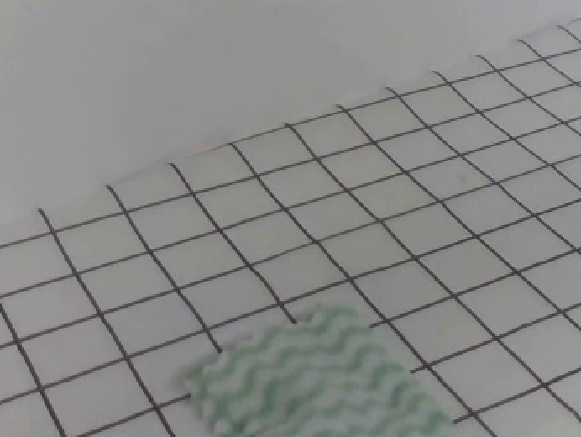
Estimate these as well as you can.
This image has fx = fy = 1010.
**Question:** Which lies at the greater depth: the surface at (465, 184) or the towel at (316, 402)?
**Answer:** The surface at (465, 184) is further away.

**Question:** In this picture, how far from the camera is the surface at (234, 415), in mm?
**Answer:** Estimated at 520 mm.

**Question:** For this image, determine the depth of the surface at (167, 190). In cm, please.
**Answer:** The camera is 66.9 cm from the surface at (167, 190).

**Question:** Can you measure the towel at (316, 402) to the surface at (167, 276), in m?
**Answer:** Approximately 0.130 m.

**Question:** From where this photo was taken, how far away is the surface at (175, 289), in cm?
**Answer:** 59.3 cm, roughly.

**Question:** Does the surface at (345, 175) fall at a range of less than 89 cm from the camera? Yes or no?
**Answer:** Yes.

